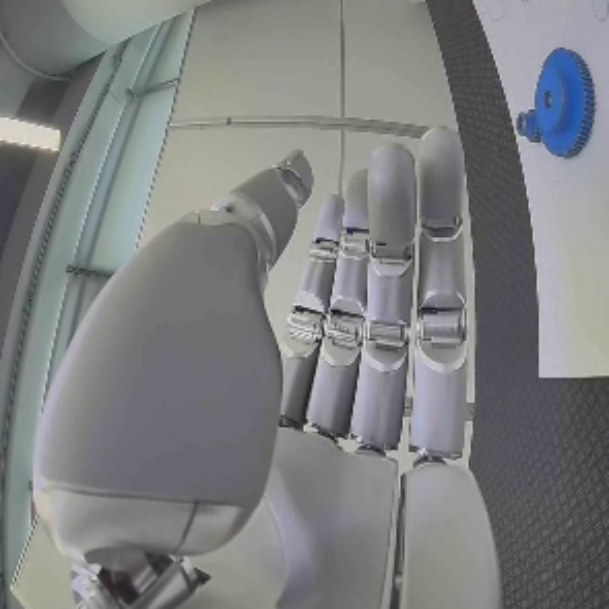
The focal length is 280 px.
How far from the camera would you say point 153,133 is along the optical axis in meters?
1.58

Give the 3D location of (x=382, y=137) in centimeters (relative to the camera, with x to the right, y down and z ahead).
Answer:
(34.2, -54.0, 106.8)

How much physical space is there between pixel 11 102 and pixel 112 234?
41.62 inches

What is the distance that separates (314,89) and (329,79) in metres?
0.08

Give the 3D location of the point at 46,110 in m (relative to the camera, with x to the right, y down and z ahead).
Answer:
(-1.764, -1.065, 1.197)

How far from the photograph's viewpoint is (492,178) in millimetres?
279

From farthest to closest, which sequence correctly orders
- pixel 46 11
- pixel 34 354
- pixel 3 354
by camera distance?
pixel 34 354
pixel 3 354
pixel 46 11

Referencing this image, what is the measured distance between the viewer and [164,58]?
1670mm

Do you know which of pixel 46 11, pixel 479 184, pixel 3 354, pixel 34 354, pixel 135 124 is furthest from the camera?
pixel 135 124

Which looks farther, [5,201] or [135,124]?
[135,124]

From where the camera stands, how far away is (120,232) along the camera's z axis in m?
1.54

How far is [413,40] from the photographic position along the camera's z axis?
3.579ft

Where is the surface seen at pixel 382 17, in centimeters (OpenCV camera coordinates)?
(45.9, -114.1, 112.0)

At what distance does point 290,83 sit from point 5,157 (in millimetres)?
1807

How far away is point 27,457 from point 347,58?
2.81 m

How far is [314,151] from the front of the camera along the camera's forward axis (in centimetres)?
110.0

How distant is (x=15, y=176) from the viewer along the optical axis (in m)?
1.08

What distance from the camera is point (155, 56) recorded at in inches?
66.23

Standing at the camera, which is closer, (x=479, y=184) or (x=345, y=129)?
(x=479, y=184)

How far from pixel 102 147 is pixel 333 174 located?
5.664 feet

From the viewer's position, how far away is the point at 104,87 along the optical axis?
1.41 metres

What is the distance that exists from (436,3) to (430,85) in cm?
89.0

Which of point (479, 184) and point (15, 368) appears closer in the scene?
point (479, 184)
